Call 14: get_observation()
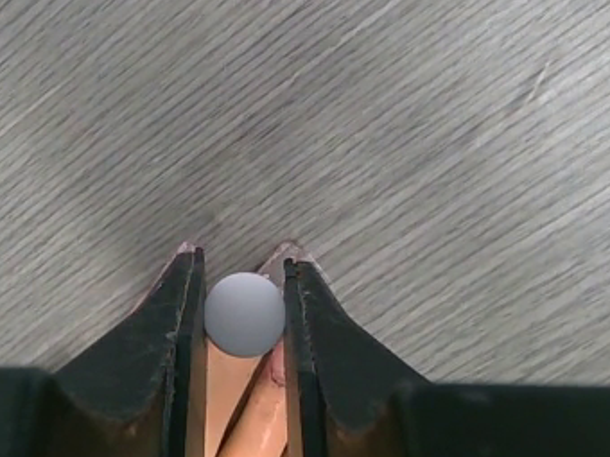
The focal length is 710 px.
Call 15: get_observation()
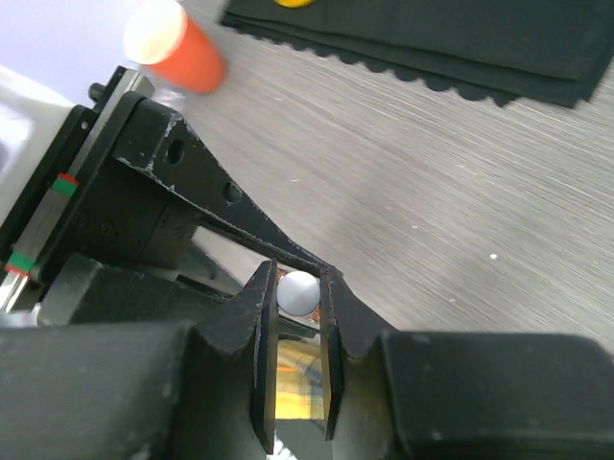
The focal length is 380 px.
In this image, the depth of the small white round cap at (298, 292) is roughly 12.7 centimeters.
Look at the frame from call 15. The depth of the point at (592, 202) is 33.4 centimeters.
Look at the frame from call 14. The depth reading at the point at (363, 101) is 17.2 centimeters.
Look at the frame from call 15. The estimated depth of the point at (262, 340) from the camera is 8.1 centimeters.
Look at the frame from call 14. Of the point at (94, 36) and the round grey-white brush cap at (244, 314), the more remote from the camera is the point at (94, 36).
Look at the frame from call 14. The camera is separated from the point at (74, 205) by 18.3 centimeters.
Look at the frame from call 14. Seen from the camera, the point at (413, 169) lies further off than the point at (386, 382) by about 9.2 centimeters.
